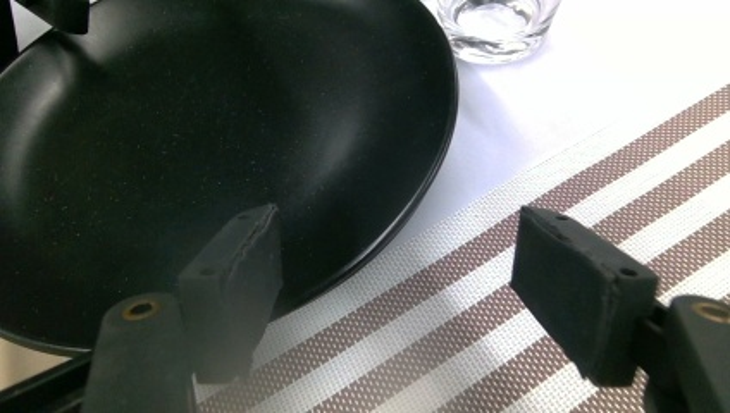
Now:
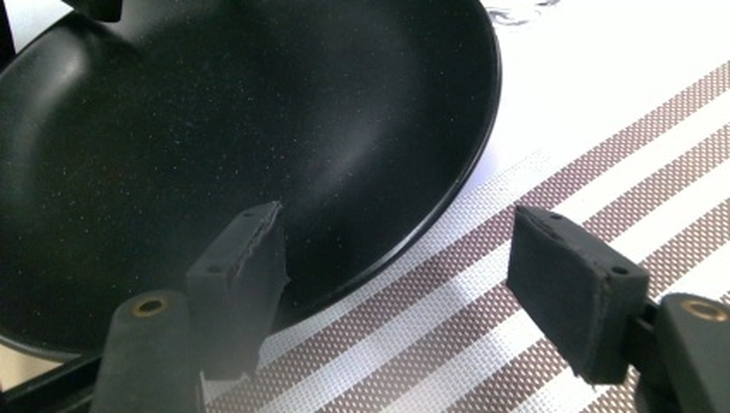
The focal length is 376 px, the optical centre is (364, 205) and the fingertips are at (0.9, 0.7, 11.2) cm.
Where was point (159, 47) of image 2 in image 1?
[147, 58]
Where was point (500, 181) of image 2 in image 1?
[500, 193]
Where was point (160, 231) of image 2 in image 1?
[149, 237]
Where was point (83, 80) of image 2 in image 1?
[73, 88]
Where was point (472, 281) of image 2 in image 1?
[466, 290]
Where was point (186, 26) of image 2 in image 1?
[174, 38]
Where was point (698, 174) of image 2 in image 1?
[695, 190]
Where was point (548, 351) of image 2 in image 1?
[535, 359]
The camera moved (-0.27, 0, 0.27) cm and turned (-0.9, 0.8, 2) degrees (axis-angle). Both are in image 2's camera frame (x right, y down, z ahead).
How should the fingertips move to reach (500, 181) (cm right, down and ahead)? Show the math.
In image 1: (500, 193)
Lens distortion: small
Corrected for the turn = (500, 193) rotated by (0.9, -0.8, -2) degrees = (494, 183)
Disparity in x = 494 - 500 = -6 px, too small to triangulate
Depth by eye ≈ 16.0 cm
Right of the camera = (x - centre x) · depth / focal length = (500 - 364) · 16.0 / 376 = 5.8 cm
Down from the camera = (y - centre y) · depth / focal length = (181 - 205) · 16.0 / 376 = -1.0 cm
From the fingertips = (right, down, depth) - fingertips = (5.8, -1.0, 16.0) - (0.9, 0.7, 11.2) = (4.9, -1.7, 4.8) cm
Between the fingers? no
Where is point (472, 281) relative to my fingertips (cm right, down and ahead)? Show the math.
In image 1: (466, 290)
Lens distortion: small
Corrected for the turn = (466, 290) rotated by (0.9, -0.8, -2) degrees = (463, 280)
Disparity in x = 463 - 472 = -9 px, too small to triangulate
Depth by eye ≈ 14.1 cm
Right of the camera = (x - centre x) · depth / focal length = (472 - 364) · 14.1 / 376 = 4.0 cm
Down from the camera = (y - centre y) · depth / focal length = (281 - 205) · 14.1 / 376 = 2.8 cm
From the fingertips = (right, down, depth) - fingertips = (4.0, 2.8, 14.1) - (0.9, 0.7, 11.2) = (3.1, 2.1, 2.9) cm
Between the fingers? no
